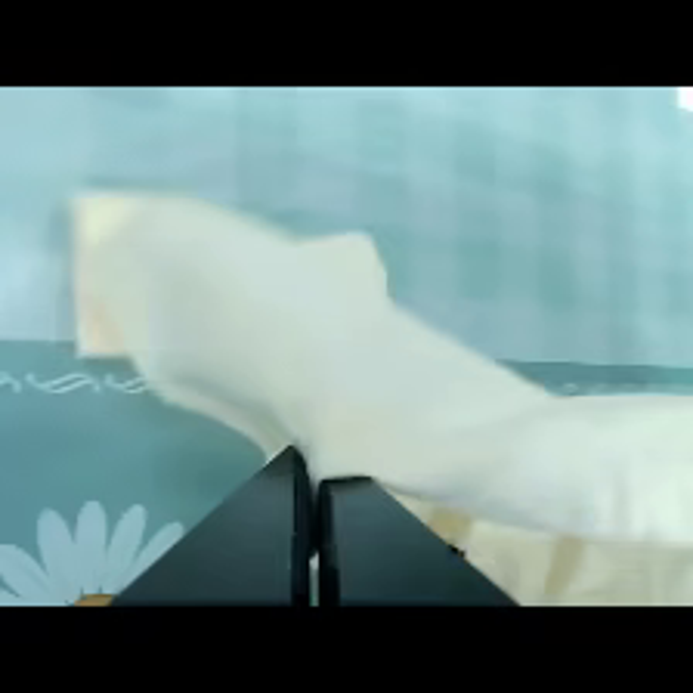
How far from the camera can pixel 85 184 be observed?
1.146 ft

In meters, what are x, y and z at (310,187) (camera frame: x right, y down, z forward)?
(-0.007, -0.098, 0.424)

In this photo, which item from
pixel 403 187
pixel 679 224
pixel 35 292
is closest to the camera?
pixel 35 292

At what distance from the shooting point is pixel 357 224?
1.445ft

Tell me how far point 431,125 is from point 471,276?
0.101 meters

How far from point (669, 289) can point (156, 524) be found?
475 mm

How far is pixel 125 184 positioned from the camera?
1.182 feet

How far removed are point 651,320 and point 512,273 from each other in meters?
0.165

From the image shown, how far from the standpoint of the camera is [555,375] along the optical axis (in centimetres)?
53.0

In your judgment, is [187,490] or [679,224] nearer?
[187,490]

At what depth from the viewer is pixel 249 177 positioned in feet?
1.319

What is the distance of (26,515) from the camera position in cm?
32.1

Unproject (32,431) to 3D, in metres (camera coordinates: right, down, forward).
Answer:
(-0.128, 0.032, 0.326)

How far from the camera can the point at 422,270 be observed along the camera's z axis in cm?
46.6

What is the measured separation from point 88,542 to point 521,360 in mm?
310

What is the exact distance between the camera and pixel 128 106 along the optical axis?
0.368 meters

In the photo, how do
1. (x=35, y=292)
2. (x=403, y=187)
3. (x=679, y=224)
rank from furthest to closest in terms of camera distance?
(x=679, y=224) > (x=403, y=187) > (x=35, y=292)

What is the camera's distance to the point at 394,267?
45.3cm

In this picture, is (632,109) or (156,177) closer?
(156,177)

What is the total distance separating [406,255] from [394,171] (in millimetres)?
52

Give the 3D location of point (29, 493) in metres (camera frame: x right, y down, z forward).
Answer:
(-0.127, 0.059, 0.322)

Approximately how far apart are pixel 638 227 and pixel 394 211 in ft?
0.841

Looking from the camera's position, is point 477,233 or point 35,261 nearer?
point 35,261
